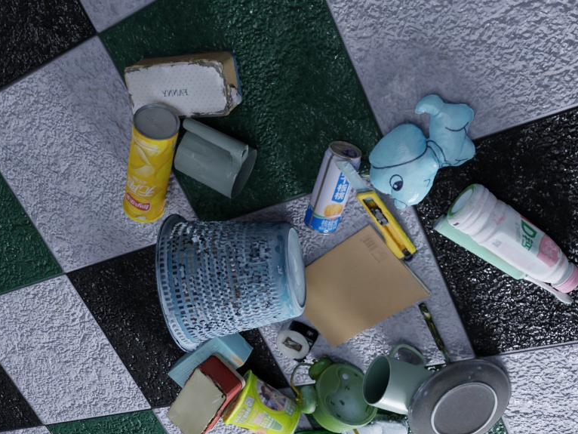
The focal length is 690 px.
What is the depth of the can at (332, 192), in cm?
102.9
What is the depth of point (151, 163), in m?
1.05
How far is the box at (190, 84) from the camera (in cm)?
103.6
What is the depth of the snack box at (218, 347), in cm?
132.1
